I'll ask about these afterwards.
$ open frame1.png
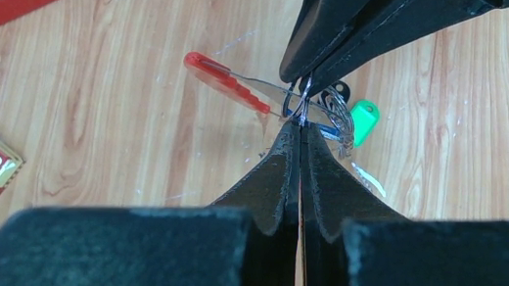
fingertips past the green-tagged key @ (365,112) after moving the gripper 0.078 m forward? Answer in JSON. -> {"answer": false}
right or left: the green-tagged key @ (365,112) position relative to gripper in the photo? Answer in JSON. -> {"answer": "right"}
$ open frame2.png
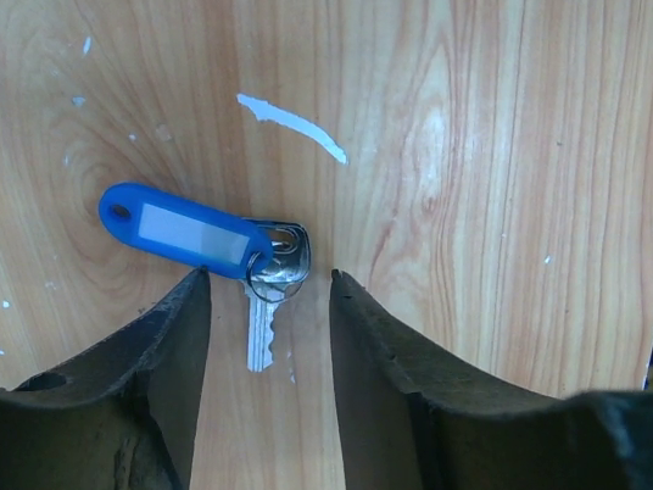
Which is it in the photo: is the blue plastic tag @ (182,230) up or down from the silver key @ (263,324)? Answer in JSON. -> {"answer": "up"}
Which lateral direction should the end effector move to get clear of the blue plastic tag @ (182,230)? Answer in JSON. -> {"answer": "right"}
